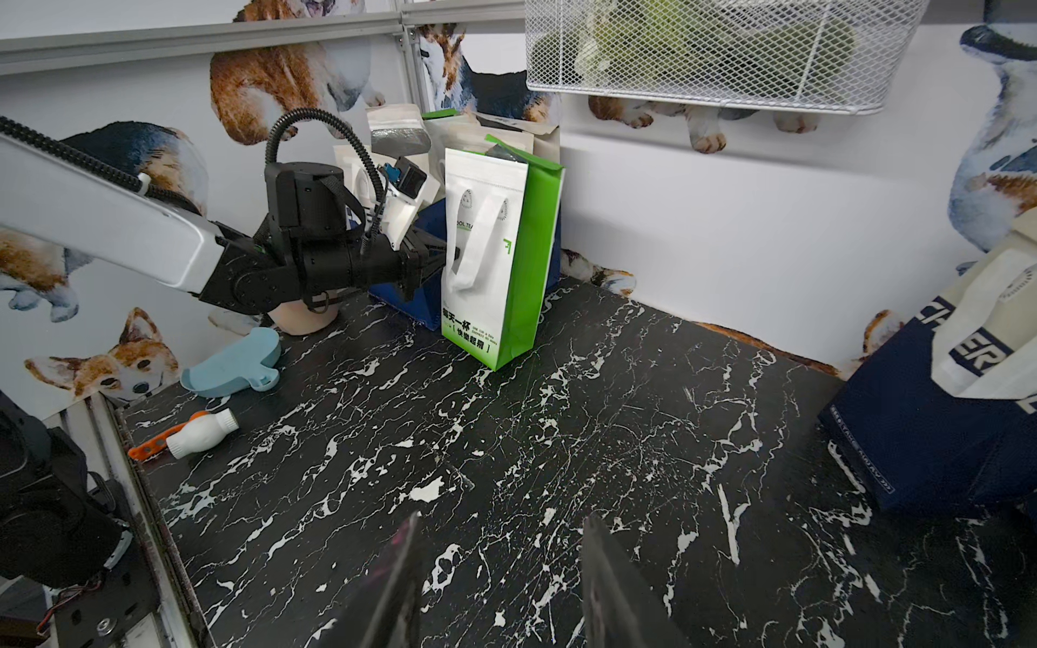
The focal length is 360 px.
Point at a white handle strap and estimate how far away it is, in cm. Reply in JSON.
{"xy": [491, 206], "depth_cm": 42.5}
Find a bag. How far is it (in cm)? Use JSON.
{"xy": [495, 277], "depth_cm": 46.8}
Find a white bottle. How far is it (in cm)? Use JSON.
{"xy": [203, 433], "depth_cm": 47.8}
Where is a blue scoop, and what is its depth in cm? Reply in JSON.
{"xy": [235, 370], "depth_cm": 56.9}
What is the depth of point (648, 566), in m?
0.360
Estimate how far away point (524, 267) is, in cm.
47.7
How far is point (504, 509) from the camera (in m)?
0.410
